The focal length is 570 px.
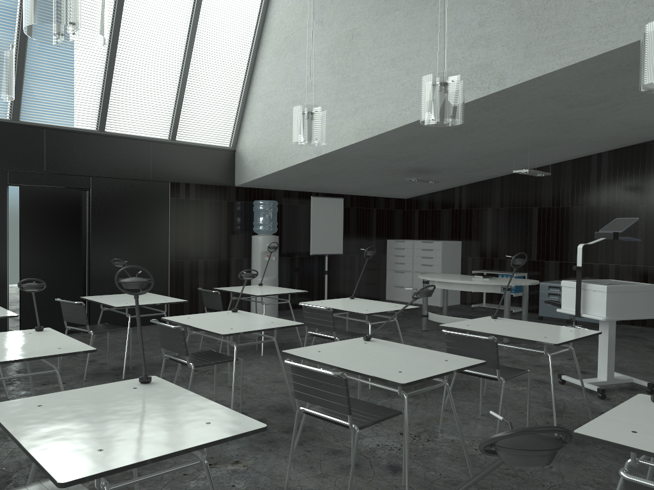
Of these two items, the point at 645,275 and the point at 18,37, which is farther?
the point at 645,275

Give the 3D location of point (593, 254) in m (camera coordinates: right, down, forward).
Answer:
(4.06, 0.14, 8.61)

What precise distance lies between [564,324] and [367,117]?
171 inches

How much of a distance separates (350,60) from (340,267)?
4.24 m

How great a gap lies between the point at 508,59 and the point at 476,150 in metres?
2.44

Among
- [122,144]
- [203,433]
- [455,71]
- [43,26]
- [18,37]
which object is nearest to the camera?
[203,433]

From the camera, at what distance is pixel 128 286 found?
87.5 inches

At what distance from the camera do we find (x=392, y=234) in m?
11.1

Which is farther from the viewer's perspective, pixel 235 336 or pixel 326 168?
pixel 326 168

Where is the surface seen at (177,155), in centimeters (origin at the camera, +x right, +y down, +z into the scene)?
(-209, -126, 795)

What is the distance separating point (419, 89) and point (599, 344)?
309 cm

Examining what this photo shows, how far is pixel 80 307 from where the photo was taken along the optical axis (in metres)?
4.94

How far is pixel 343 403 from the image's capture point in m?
2.66

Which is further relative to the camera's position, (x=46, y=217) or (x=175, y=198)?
(x=175, y=198)

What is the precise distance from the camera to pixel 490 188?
9.91 m

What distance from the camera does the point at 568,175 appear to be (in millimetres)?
8906

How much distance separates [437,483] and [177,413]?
5.33 feet

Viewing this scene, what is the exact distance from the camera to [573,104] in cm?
597

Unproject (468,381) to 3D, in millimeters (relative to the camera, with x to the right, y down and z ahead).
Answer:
(1274, 1228, 5100)

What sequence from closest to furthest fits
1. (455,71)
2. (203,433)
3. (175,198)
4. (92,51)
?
(203,433) < (455,71) < (92,51) < (175,198)

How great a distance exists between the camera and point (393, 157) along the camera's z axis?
302 inches

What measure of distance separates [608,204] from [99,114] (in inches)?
286

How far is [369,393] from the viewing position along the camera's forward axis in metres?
4.67
